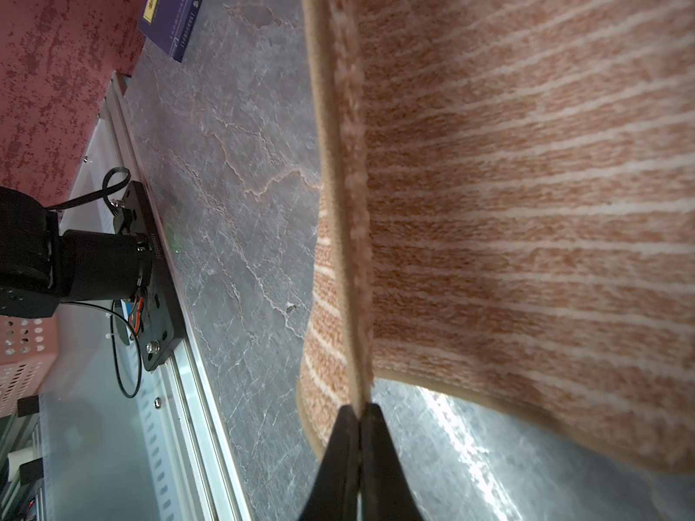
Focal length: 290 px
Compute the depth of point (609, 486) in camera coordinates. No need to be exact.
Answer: 0.10 meters
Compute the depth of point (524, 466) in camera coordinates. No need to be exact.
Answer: 0.12 meters
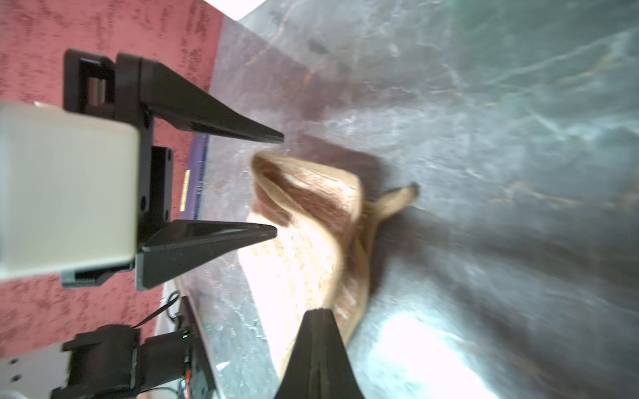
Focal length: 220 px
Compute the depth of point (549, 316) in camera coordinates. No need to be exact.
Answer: 0.09 meters
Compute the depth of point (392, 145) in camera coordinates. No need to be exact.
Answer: 0.15 meters
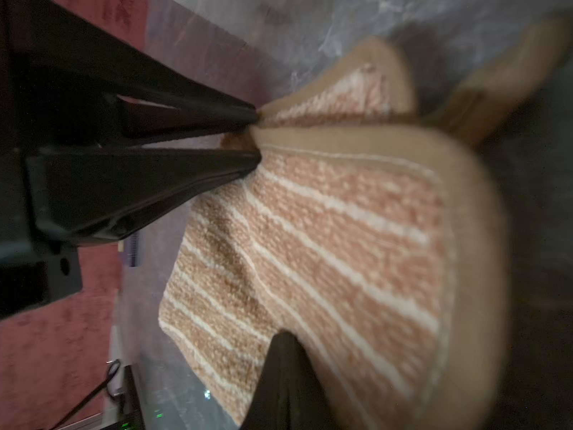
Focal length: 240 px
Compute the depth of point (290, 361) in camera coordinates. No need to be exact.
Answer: 0.08 meters
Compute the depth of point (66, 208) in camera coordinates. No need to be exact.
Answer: 0.08 meters
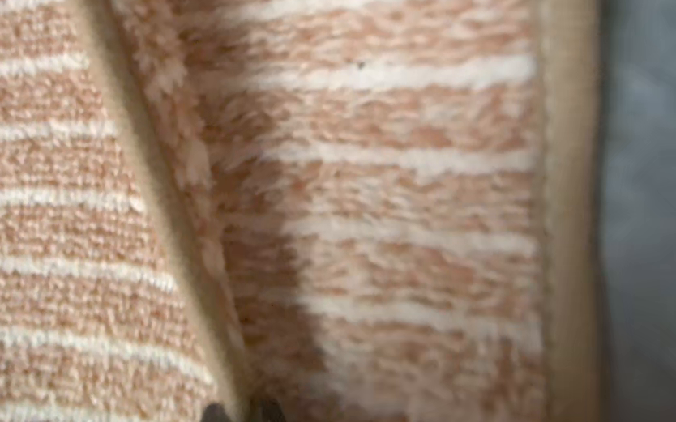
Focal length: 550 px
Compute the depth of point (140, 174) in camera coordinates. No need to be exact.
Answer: 0.10 meters
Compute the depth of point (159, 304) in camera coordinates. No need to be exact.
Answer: 0.11 meters
